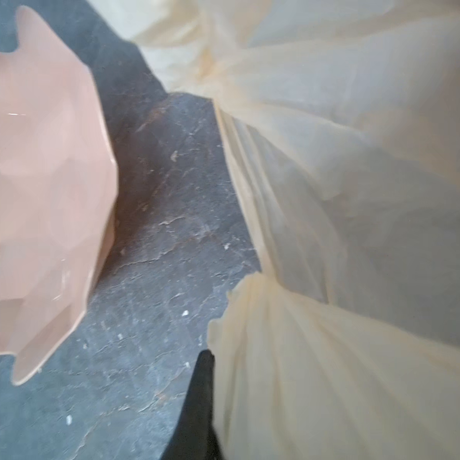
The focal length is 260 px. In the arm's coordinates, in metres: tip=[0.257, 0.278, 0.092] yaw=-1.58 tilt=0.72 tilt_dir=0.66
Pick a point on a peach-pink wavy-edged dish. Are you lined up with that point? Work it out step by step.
Peach-pink wavy-edged dish: at (21, 208)
Where the gripper would land if it went straight down: (272, 314)
Error right in the image ≈ -0.259 m
Error up in the image ≈ 0.076 m
Image right, in the arm's axes = (cos(yaw), sin(yaw)) = (cos(-1.58), sin(-1.58)) = (-0.009, -1.000)
Image up, in the arm's axes = (-sin(yaw), cos(yaw)) = (1.000, -0.009)
Move = error right × image right + error up × image up = -0.259 × (-0.009, -1.000) + 0.076 × (1.000, -0.009) = (0.078, 0.258) m
New position = tip + move = (0.257, 0.278) + (0.078, 0.258) = (0.335, 0.536) m
Distance to move = √(0.078² + 0.258²) = 0.270 m
Lined up (within 0.02 m)? 0.270 ≥ 0.02, so no
